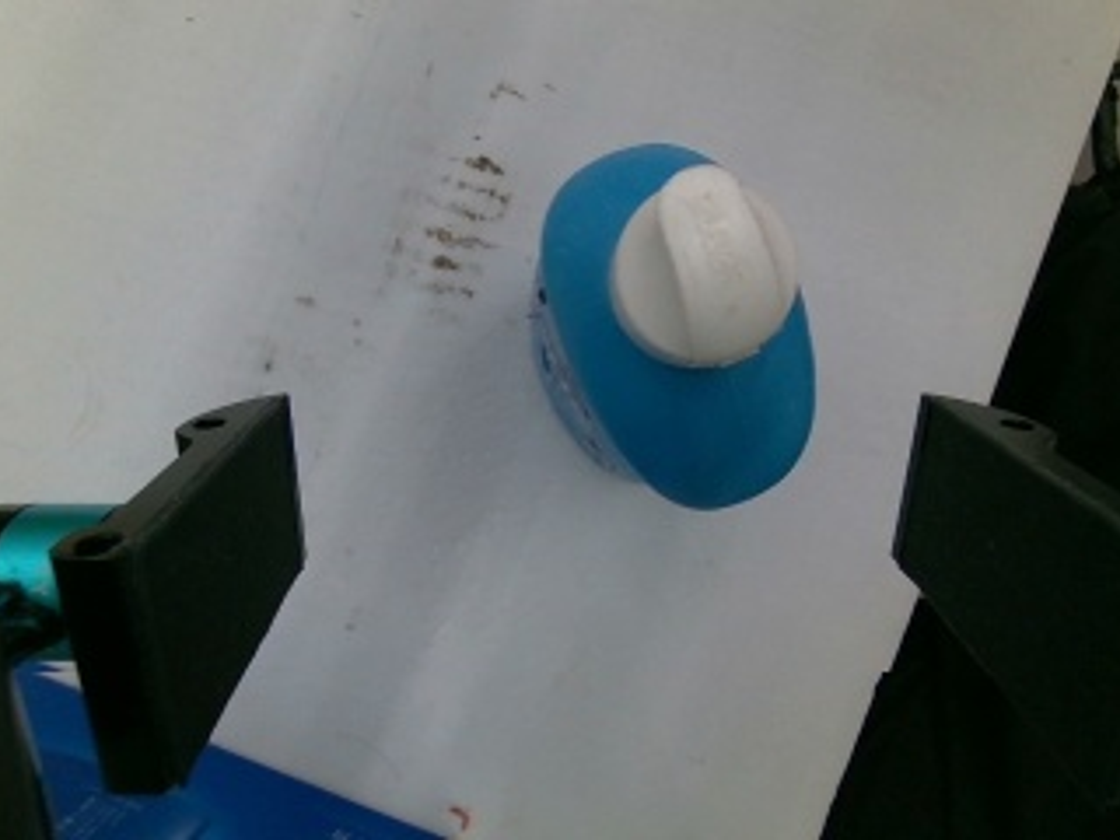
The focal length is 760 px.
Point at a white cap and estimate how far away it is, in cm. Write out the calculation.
Position in the image: (705, 253)
Opposite edges: (630, 218), (776, 332)
Span in the image = sqrt((776 - 630)^2 + (332 - 218)^2) = 185 px
Physical span: about 3.2 cm
Distance from the camera = focal length * physical span / span in the image = 760 * 3.2 / 185 = 13.1 cm
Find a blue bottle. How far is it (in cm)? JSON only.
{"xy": [673, 358], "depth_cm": 13.7}
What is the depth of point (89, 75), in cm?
32.3
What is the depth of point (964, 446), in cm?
9.2
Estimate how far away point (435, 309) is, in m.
0.32
